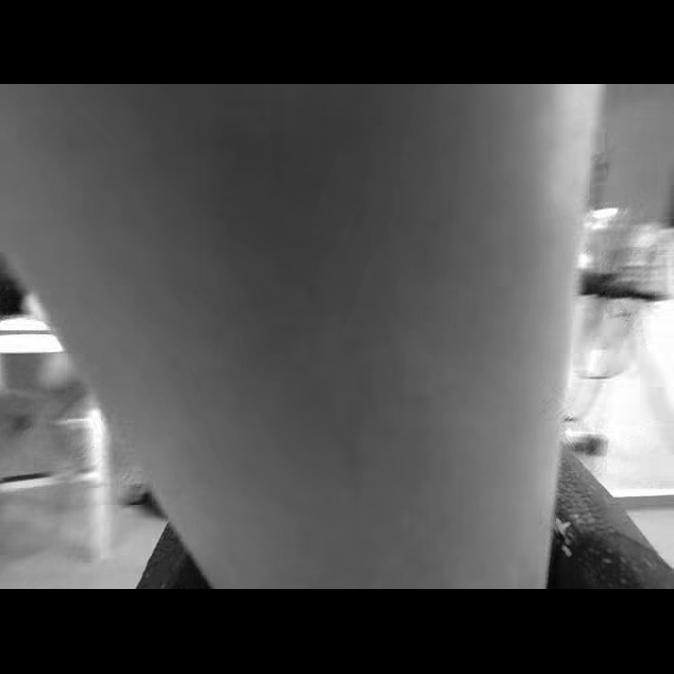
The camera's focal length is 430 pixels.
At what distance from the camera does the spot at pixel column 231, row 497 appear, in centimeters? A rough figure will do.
6cm
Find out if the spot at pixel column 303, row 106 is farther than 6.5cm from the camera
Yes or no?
No
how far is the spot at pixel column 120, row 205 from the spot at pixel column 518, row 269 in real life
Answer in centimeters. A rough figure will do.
5cm
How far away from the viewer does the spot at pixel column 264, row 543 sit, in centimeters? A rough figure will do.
6cm
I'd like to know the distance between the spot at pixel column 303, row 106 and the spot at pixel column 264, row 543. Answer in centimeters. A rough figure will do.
6cm
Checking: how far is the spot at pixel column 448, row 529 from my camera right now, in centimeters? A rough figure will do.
6cm
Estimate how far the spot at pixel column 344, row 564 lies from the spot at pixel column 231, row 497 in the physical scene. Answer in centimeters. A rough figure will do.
2cm
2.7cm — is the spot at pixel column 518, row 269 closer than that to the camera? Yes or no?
No
